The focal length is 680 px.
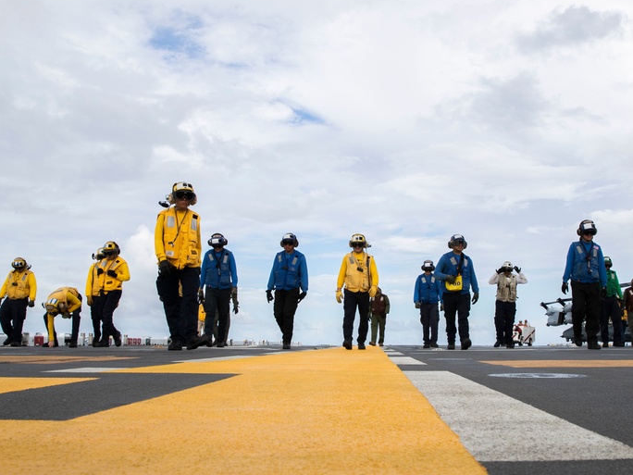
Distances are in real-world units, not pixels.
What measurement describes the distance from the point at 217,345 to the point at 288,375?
990 cm

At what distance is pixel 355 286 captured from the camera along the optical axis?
12150mm

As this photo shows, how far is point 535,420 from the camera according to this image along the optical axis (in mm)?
2104

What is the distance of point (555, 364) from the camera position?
5906 mm

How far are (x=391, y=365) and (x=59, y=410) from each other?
12.3 ft

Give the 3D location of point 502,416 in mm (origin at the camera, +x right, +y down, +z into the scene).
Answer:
(612, 590, 2218)

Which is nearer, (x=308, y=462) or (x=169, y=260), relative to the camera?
(x=308, y=462)

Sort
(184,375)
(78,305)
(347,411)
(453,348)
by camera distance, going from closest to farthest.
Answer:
(347,411)
(184,375)
(453,348)
(78,305)

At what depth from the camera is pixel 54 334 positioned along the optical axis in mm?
17329

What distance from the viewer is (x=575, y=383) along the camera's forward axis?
3636 mm

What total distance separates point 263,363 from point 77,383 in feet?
8.52

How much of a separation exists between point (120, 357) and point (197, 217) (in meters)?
3.38

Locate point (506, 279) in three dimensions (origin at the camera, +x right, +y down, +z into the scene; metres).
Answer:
(5.07, 1.12, 17.89)

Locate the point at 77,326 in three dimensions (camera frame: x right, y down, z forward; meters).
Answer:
(-5.76, 2.16, 17.12)

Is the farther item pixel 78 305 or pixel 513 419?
pixel 78 305

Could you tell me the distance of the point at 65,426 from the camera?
2093 mm

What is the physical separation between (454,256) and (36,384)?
11.6 m

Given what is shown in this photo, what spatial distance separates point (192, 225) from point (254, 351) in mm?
2214

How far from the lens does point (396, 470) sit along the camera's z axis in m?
1.42

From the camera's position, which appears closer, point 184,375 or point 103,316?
point 184,375

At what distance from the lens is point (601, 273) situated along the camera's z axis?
11.8 metres

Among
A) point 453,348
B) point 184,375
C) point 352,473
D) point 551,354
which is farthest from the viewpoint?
point 453,348

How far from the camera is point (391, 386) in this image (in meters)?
3.54
